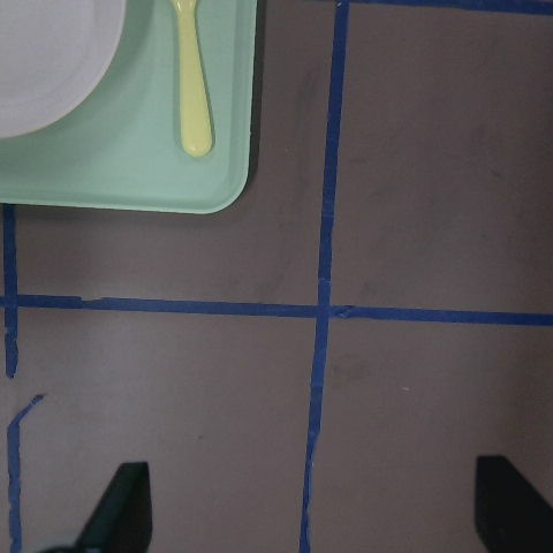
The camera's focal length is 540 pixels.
Query: If the hand keeps moving straight where it points, how far until the fingertips are level with the fork at (x=196, y=138)? Measure in millimetres. A rough figure will do.
Result: about 250 millimetres
Query: In the approach direction, what's the distance between the fingertips and the plate at (x=30, y=58)? Measure in millimetres. A rough figure will do.
Result: about 245 millimetres
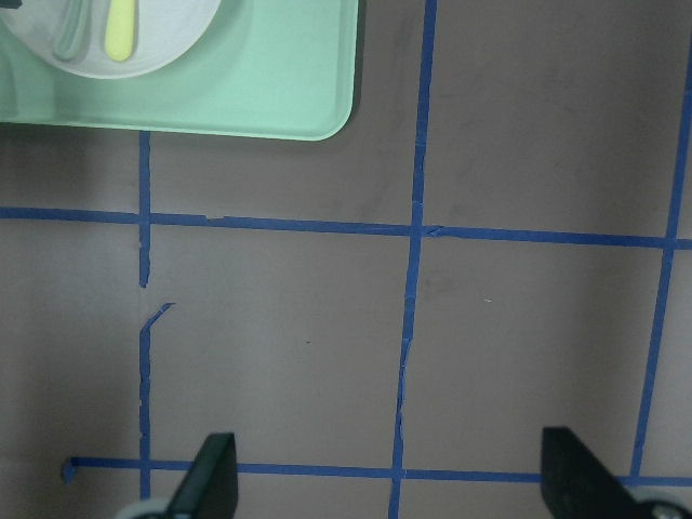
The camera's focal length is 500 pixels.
Query: If the hand keeps moving straight where it points, how far until the fingertips are level with the spoon at (x=121, y=22)? Measure in millimetres. A rough figure will do.
Result: about 279 millimetres
Query: In the approach direction, what's the distance between the fingertips and the plate at (x=169, y=24)? Measure in millimetres. A rough figure will do.
Result: about 285 millimetres
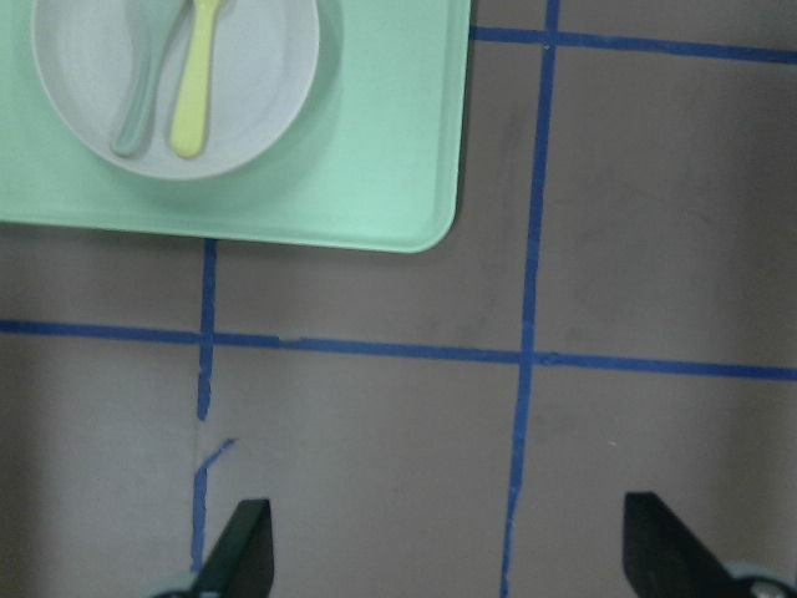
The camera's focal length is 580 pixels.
Query: If the hand keeps moving straight where it points, how far until the fingertips are level with the spoon at (x=165, y=19)? Measure in millimetres. A rough figure will do.
Result: about 271 millimetres
Query: In the approach direction, what's the distance between the fingertips and the plate at (x=84, y=37)? Measure in millimetres. A rough figure will do.
Result: about 276 millimetres
